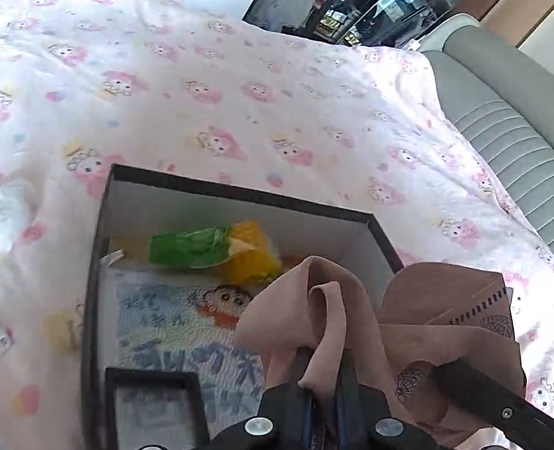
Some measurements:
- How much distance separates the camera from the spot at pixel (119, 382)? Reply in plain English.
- Roughly 0.204 m from the viewpoint.
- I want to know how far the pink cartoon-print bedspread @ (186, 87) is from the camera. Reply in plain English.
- It's about 0.605 m away.
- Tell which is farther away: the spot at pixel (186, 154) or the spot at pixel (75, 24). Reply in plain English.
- It would be the spot at pixel (75, 24).
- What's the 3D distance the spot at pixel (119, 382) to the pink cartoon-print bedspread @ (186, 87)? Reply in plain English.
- That's roughly 0.544 m.
